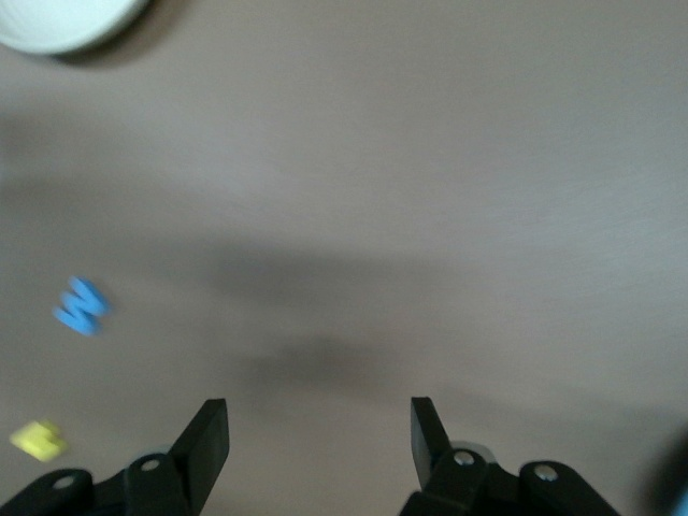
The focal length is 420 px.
Of the spot at pixel (x=213, y=176) and the spot at pixel (x=459, y=269), the more distant from the viewpoint is the spot at pixel (x=213, y=176).
In the real scene, the spot at pixel (x=628, y=420) and the spot at pixel (x=459, y=269) are separated by 0.129m, point to point.
The distance between the lens and the spot at pixel (x=292, y=438) is 0.288m.
In this photo, of the spot at pixel (x=466, y=457) and the spot at pixel (x=251, y=203), the more distant one is the spot at pixel (x=251, y=203).
